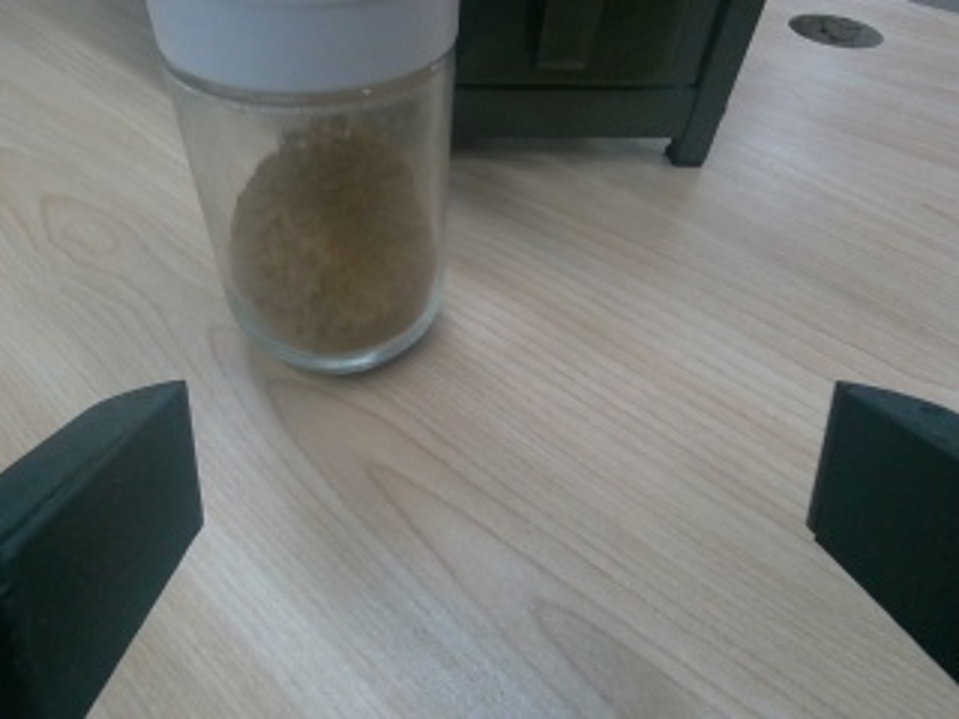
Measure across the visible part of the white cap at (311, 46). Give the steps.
Physical size ≈ 5.7 cm
Endpoints: (160, 46), (451, 46)
Size in pixels = 451 - 160 = 291 px
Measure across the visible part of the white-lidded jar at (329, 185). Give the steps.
Physical size ≈ 5.7 cm
Endpoints: (199, 185), (445, 185)
Size in pixels = 445 - 199 = 246 px
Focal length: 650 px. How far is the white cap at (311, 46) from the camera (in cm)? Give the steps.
Depth = focal length × physical size / size in pixels = 650 × 5.7 / 291 = 12.7 cm
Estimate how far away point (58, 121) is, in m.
0.281
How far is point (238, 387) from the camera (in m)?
0.181
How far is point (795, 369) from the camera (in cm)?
19.2
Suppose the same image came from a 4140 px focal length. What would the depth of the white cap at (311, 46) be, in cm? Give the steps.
Depth = focal length × physical size / size in pixels = 4140 × 5.7 / 291 = 81.1 cm
